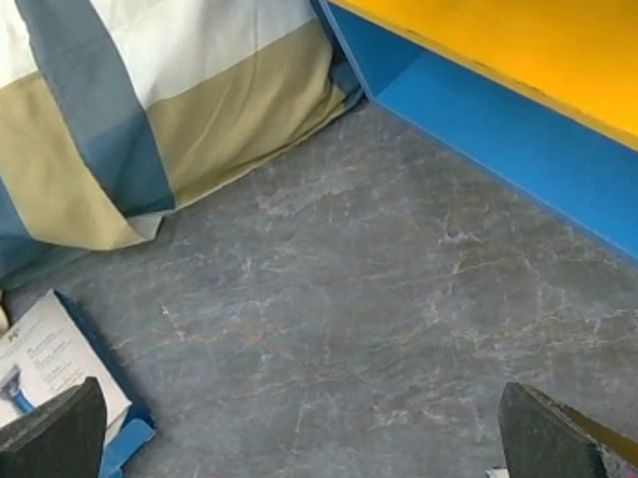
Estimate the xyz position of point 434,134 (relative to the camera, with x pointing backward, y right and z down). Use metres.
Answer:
(-0.632, 0.101, -0.090)

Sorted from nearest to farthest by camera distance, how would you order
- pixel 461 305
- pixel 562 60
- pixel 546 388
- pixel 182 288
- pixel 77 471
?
pixel 77 471
pixel 562 60
pixel 546 388
pixel 461 305
pixel 182 288

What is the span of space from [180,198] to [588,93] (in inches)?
16.52

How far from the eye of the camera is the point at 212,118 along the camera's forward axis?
0.65 m

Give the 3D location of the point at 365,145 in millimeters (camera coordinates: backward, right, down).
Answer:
(-669, 43, -85)

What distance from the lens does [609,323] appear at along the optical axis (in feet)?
1.57

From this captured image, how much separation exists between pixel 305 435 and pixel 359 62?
0.34m

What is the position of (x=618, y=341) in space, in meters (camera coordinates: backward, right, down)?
(-0.468, 0.200, 0.068)

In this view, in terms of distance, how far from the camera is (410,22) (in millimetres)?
515

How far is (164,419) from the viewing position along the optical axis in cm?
58.8

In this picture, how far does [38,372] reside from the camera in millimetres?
632

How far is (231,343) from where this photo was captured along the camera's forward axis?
60.4 centimetres

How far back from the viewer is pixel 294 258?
0.63 m

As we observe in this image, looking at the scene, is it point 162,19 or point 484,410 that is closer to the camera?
point 484,410

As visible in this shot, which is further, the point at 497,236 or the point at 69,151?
the point at 69,151

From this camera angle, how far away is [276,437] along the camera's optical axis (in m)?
0.54

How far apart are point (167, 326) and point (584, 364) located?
14.23 inches

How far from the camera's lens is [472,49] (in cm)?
47.3

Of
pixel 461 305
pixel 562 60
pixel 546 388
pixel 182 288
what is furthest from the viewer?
pixel 182 288

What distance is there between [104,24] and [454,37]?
306 mm

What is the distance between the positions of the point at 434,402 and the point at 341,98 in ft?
1.05

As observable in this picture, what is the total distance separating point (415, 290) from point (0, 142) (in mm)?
404

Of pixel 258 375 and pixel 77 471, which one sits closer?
pixel 77 471
